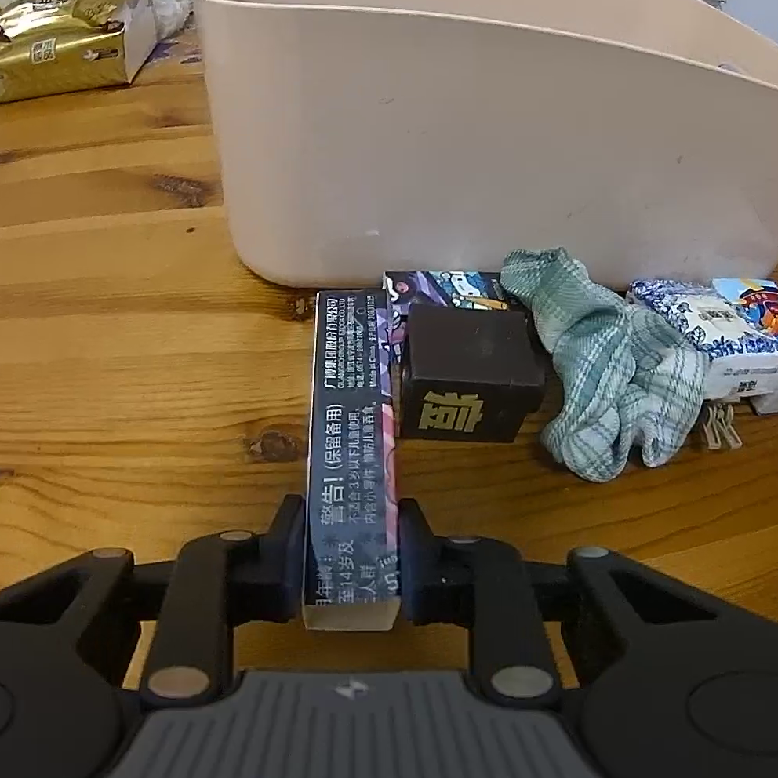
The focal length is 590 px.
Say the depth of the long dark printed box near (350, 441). 15.2cm
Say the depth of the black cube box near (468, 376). 17.3cm
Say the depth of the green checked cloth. 16.2cm
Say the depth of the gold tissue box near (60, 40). 34.9cm
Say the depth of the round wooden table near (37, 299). 23.1cm
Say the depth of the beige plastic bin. 16.4cm
